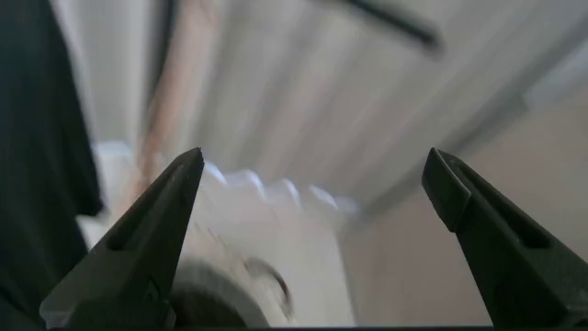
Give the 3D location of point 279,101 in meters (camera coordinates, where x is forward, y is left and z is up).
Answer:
(1.110, 0.044, 0.242)

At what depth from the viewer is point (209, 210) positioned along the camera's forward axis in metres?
1.297

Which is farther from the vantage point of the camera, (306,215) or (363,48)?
(306,215)

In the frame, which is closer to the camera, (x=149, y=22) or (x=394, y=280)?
(x=149, y=22)

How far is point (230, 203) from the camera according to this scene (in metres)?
1.365

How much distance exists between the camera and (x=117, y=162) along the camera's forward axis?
124.3 cm

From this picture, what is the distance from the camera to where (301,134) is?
48.04 inches

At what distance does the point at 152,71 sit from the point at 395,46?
791mm

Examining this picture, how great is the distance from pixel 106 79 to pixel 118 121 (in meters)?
0.209

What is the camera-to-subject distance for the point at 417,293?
1056 millimetres

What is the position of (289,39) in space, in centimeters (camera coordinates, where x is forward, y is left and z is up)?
(92.0, 0.6, 39.3)

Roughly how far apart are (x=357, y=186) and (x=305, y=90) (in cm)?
66.8

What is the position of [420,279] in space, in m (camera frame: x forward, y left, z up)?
(1.063, -0.464, -0.406)

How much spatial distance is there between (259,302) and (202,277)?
0.215 meters

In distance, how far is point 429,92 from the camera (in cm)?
110.1

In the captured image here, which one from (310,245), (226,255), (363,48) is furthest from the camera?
(310,245)

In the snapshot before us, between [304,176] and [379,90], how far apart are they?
0.556 meters

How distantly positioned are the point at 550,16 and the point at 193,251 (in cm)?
129.1

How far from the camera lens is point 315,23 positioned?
88.0 centimetres

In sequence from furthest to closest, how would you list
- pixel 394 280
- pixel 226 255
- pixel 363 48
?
1. pixel 394 280
2. pixel 363 48
3. pixel 226 255

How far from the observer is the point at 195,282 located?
36.01 inches

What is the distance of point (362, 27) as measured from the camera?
0.889 m

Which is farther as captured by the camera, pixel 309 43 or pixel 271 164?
pixel 271 164
